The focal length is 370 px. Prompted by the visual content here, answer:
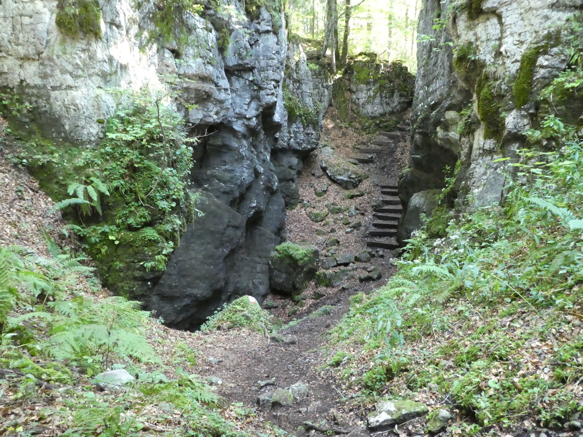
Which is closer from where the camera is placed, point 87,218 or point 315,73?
point 87,218

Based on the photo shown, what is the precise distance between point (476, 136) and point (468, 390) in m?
7.23

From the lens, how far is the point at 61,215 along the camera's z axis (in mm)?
7258

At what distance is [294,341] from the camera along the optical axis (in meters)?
7.66

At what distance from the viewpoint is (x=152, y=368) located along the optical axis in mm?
4672

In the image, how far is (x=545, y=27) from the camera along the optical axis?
7.18m

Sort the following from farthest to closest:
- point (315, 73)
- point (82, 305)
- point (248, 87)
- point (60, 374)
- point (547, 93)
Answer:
point (315, 73) > point (248, 87) > point (547, 93) > point (82, 305) > point (60, 374)

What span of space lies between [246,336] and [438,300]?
167 inches

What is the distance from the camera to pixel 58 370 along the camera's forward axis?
3.26 m

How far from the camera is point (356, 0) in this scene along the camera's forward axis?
22.8 metres

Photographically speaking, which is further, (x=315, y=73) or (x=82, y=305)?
(x=315, y=73)

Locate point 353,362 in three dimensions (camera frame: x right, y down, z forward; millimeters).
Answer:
(852, 1965, 5035)

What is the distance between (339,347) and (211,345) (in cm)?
243

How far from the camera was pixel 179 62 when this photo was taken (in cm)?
989

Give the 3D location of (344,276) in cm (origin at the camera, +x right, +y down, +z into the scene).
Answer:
(190, 209, 1331)

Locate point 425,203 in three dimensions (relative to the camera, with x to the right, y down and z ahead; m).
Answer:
(4.72, -0.51, 12.97)

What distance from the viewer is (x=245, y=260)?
43.4 feet

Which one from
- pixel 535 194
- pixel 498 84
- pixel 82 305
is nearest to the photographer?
pixel 82 305

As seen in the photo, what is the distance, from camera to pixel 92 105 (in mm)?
7750

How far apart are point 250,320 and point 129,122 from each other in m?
5.20

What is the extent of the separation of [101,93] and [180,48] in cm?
423

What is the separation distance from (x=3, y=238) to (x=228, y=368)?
4.04m
